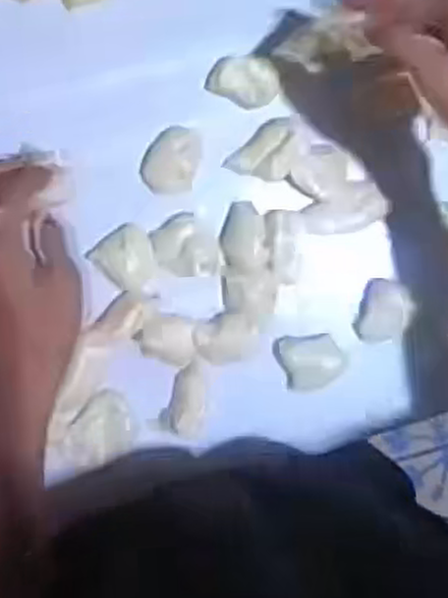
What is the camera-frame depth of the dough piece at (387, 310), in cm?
54.1
